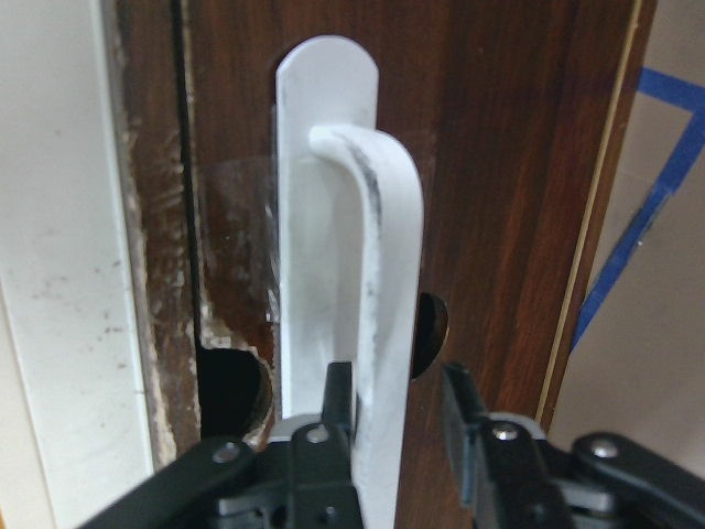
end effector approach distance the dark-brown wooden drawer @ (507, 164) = 4.5 centimeters
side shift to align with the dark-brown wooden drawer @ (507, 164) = 4.1 centimeters right
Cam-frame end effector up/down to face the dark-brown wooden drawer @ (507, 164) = up
